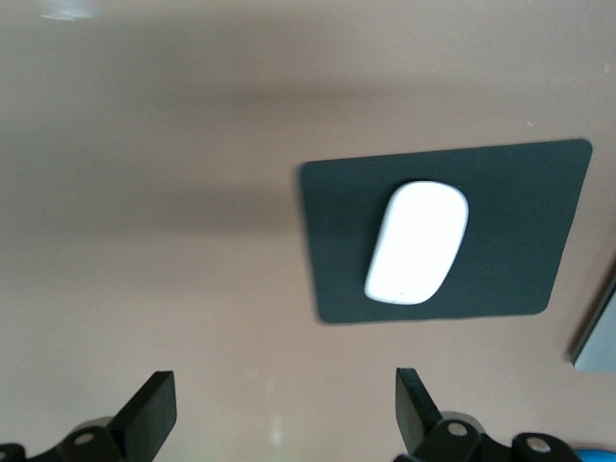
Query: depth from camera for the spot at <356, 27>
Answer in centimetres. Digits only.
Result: 23.1
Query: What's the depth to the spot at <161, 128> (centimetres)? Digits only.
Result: 27.0
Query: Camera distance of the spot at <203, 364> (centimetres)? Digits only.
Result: 40.0
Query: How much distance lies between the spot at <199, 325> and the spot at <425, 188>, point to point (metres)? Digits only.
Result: 0.252
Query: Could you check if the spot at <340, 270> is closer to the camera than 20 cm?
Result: no
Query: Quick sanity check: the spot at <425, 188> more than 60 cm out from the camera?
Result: no
